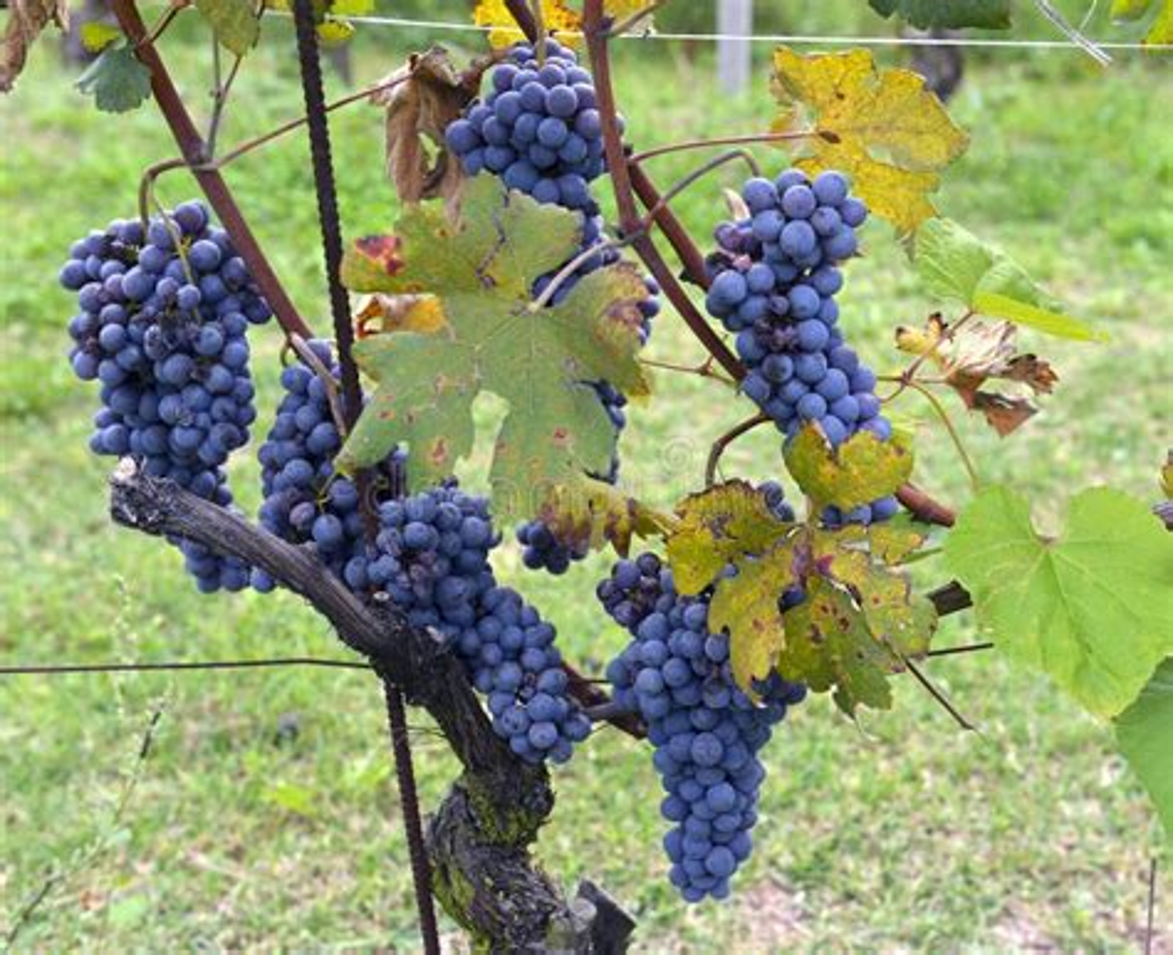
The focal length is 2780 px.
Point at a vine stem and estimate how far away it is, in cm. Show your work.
Location: (723, 142)
Endpoints: (632, 157), (820, 132)
Apparent size = sqrt((820 - 632)^2 + (157 - 132)^2) = 190 px
True size: about 8.5 cm
Distance = focal length * true size / apparent size = 2780 * 8.5 / 190 = 124.4 cm
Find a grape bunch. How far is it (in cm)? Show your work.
Location: (555, 174)
Endpoints: (525, 45), (585, 555)
Apparent size = sqrt((585 - 525)^2 + (555 - 45)^2) = 514 px
True size: about 23.9 cm
Distance = focal length * true size / apparent size = 2780 * 23.9 / 514 = 129.3 cm
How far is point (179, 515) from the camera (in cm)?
133.4
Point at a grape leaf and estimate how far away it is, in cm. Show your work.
Location: (498, 347)
Endpoints: (498, 518), (515, 194)
Apparent size = sqrt((515 - 498)^2 + (518 - 194)^2) = 324 px
True size: about 14.5 cm
Distance = focal length * true size / apparent size = 2780 * 14.5 / 324 = 124.4 cm
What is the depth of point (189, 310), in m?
1.368
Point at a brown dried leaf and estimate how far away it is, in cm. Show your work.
Location: (424, 122)
Endpoints: (414, 201), (434, 48)
Apparent size = sqrt((434 - 414)^2 + (201 - 48)^2) = 154 px
True size: about 7.6 cm
Distance = focal length * true size / apparent size = 2780 * 7.6 / 154 = 137.2 cm
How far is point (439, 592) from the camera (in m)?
1.392
